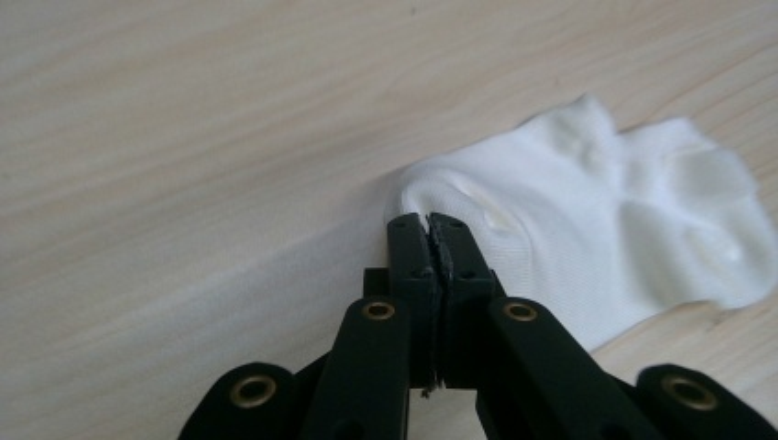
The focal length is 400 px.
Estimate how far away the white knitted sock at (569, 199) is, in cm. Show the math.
True size: about 8.1 cm
Edge pixels: (536, 116), (621, 330)
Size in the image = sqrt((621 - 536)^2 + (330 - 116)^2) = 230 px
Distance from the camera = focal length * true size / size in the image = 400 * 8.1 / 230 = 14.1 cm
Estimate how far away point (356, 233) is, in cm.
13.4
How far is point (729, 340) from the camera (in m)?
0.132
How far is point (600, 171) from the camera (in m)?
0.142
